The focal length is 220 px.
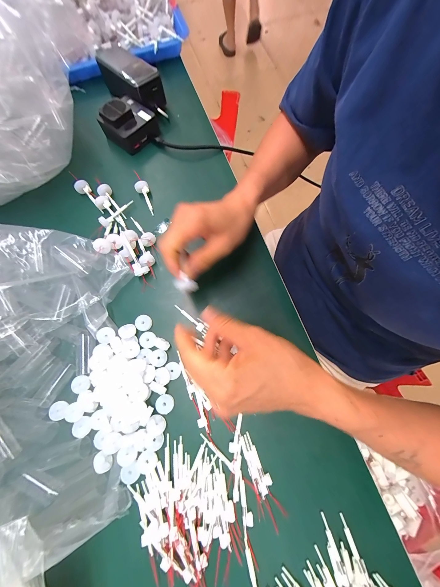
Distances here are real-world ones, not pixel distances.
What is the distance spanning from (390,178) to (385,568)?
0.364 metres

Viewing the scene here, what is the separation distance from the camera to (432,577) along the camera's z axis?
48.1cm

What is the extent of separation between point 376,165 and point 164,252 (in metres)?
0.198

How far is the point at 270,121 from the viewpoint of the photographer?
1482 mm

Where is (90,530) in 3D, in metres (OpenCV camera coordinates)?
(-0.124, 0.227, 0.210)

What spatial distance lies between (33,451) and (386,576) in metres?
0.384

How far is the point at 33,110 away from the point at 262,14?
229.6 cm

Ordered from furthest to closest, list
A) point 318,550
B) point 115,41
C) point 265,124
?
point 265,124 → point 115,41 → point 318,550

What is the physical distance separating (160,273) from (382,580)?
404 mm

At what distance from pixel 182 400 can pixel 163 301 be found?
0.128 meters

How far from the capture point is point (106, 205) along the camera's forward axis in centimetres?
34.0

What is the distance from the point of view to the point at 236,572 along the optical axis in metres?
0.213

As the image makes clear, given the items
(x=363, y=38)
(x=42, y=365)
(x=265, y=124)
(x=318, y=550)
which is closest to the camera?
(x=363, y=38)

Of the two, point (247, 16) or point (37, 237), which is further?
point (247, 16)

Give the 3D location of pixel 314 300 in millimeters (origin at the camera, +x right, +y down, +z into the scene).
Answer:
(157, 12, 362)

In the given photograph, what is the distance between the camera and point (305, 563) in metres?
0.217

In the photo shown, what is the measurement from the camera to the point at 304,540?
22.1 cm

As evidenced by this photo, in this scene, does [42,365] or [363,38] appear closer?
[363,38]

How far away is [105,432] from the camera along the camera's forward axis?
249 mm

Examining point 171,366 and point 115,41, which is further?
point 115,41

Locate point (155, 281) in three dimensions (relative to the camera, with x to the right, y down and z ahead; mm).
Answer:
(-91, -18, 308)

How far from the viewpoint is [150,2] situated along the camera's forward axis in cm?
42.9

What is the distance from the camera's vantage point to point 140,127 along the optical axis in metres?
0.365
